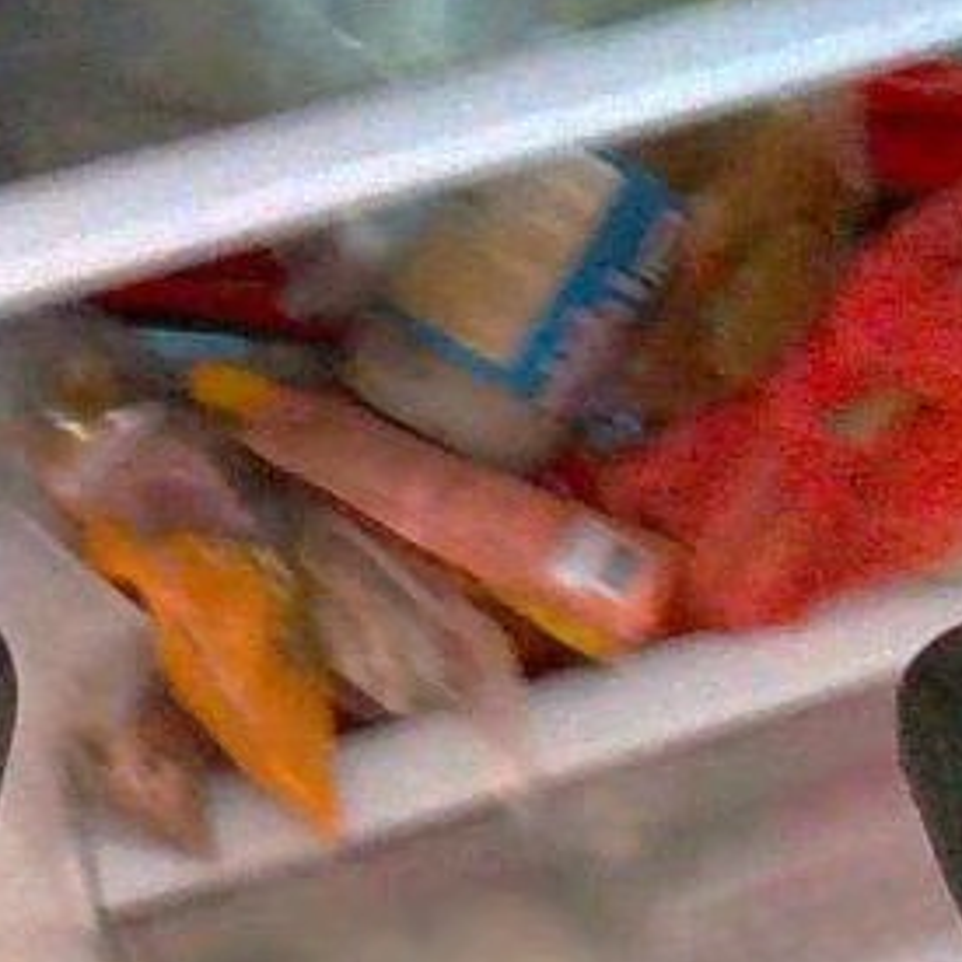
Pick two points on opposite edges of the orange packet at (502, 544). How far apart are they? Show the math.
Actual span ≈ 14.9 cm
Endpoints: (241, 429), (667, 616)
Span in pixels = √((667 − 241)² + (616 − 429)²) = 465 px
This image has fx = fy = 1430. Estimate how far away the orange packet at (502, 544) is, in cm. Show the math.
Distance = focal length × actual span / span in pixels = 1430 × 14.9 / 465 = 45.8 cm
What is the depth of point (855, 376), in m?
0.434
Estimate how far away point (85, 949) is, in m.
0.420
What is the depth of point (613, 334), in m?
0.470
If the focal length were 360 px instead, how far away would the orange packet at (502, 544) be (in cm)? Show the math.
Distance = focal length × actual span / span in pixels = 360 × 14.9 / 465 = 11.5 cm
